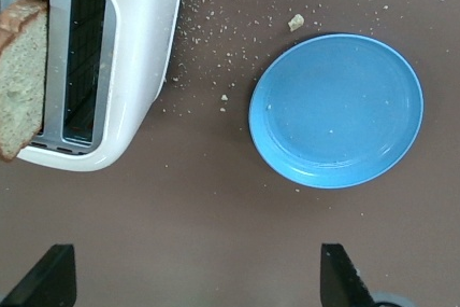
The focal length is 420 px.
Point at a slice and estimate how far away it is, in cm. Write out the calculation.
Pixel: (5, 71)
Opposite edges: (0, 158), (9, 6)
Apparent size = √((9 − 0)² + (158 − 6)²) = 152 px
Physical size ≈ 10.5 cm
Distance = focal length × physical size / apparent size = 420 × 10.5 / 152 = 29.0 cm
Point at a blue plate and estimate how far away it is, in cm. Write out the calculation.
Pixel: (335, 114)
Opposite edges: (249, 111), (422, 111)
Apparent size = 422 − 249 = 173 px
Physical size ≈ 19.8 cm
Distance = focal length × physical size / apparent size = 420 × 19.8 / 173 = 48.1 cm
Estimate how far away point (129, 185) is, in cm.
56.3
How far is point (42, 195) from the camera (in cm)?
57.8
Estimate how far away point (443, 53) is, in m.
0.467
